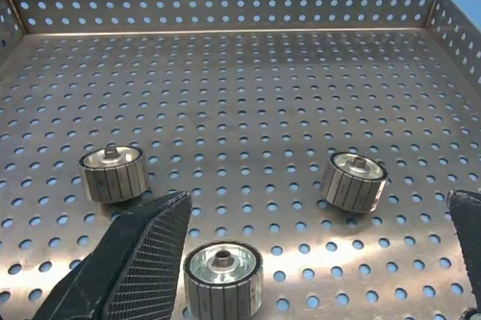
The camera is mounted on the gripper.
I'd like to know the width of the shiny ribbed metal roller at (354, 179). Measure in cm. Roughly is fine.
About 3 cm, judging by the image.
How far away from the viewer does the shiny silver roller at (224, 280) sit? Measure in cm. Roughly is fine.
Maybe 16 cm.
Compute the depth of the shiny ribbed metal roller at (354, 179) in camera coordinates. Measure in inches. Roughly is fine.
It's 8 in away.
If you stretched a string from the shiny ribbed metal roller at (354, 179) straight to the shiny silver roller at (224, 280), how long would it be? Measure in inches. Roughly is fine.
Just about 3 in.
